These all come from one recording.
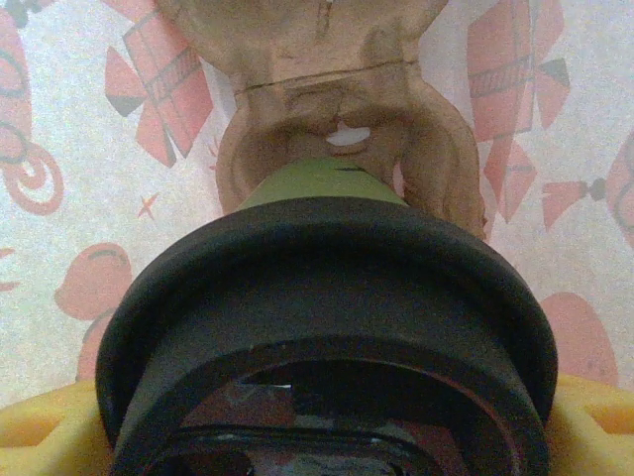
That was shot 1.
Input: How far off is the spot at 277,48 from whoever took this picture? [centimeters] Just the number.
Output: 14.5
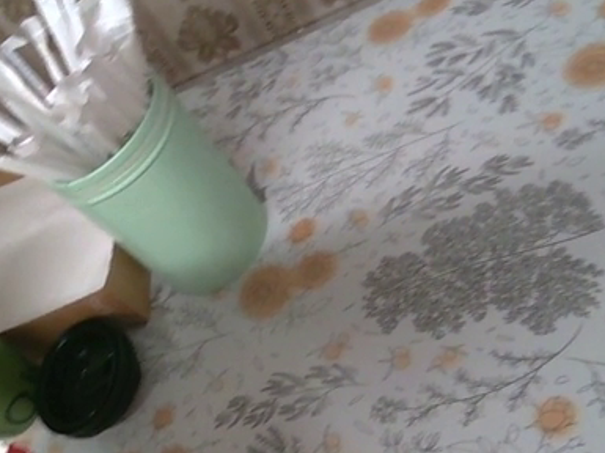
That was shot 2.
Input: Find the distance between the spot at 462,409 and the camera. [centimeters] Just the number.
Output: 35.9
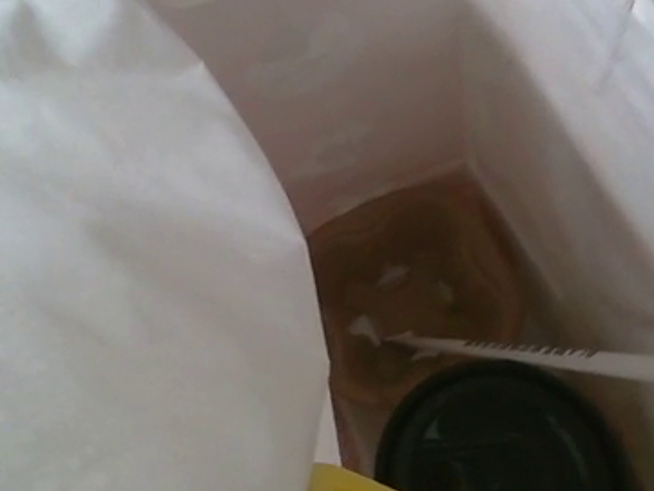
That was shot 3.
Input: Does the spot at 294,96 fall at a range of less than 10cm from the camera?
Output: No
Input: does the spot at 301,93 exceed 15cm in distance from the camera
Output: Yes
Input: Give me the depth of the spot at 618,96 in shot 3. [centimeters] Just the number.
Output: 18.1
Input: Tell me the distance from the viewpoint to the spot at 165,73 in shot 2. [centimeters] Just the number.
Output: 67.5
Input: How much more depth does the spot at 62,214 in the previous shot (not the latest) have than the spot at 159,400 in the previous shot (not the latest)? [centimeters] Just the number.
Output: 10.8
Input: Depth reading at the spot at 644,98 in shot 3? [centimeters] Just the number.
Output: 17.0
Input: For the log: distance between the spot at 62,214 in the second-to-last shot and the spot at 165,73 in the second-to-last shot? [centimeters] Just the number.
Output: 21.0
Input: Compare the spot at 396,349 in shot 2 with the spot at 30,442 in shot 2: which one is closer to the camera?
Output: spot at 396,349 in shot 2
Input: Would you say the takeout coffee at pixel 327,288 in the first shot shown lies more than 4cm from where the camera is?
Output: Yes
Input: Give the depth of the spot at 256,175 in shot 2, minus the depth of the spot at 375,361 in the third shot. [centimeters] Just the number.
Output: 15.2
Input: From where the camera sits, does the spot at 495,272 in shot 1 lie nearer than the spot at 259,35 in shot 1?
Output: Yes
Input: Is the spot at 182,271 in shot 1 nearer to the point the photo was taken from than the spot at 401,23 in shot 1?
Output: Yes
